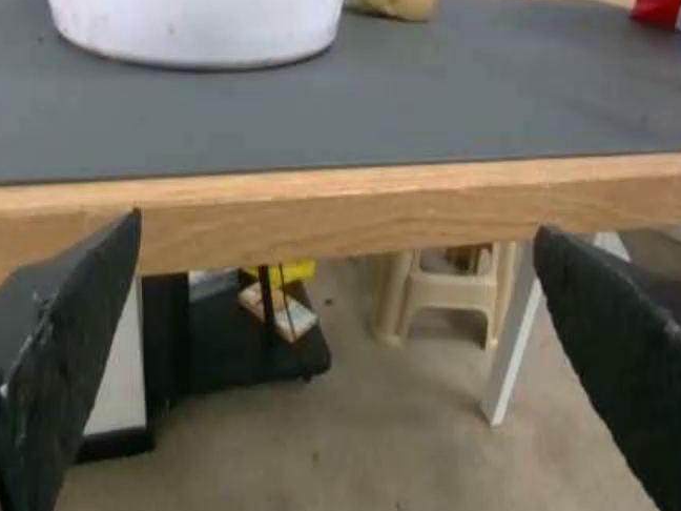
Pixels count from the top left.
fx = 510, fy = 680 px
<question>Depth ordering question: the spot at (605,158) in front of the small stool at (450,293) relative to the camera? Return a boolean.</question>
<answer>true</answer>
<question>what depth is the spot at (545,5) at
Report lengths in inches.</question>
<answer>25.1 inches</answer>
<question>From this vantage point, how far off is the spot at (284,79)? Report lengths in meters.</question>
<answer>0.299 meters</answer>
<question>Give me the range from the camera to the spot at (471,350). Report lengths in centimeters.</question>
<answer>149.1 centimeters</answer>
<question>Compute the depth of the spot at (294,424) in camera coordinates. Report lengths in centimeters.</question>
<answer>120.1 centimeters</answer>
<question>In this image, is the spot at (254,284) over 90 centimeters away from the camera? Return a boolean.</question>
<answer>true</answer>
